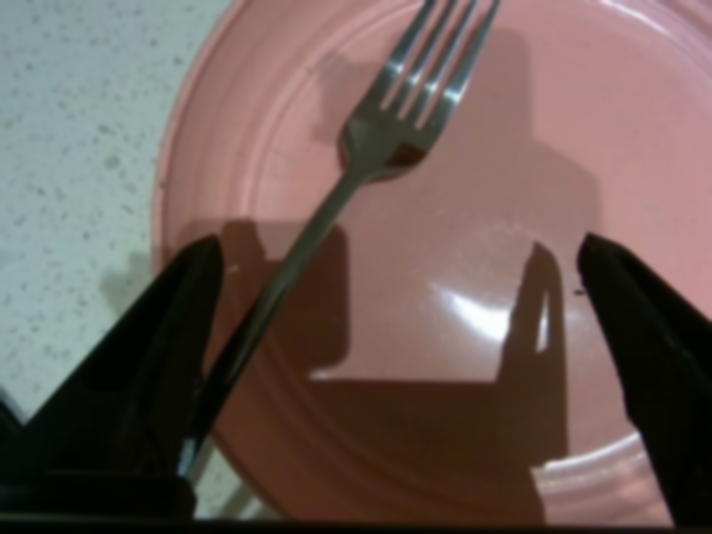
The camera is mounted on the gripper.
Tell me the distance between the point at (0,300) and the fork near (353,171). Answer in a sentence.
I'd say 4.6 inches.

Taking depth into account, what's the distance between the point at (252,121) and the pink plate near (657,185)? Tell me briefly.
Looks like 4.8 inches.

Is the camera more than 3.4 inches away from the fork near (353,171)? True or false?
True.

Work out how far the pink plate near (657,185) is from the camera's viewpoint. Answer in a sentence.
The camera is 5.8 inches from the pink plate near (657,185).

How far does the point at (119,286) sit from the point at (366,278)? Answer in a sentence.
It comes to 3.0 inches.

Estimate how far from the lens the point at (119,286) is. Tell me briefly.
5.9 inches or so.

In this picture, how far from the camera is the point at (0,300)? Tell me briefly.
Looks like 5.9 inches.

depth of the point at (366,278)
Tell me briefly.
Roughly 5.7 inches.

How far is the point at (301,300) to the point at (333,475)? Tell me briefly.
Best guess: 2.0 inches.

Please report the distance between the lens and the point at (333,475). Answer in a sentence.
The point at (333,475) sits about 5.3 inches away.

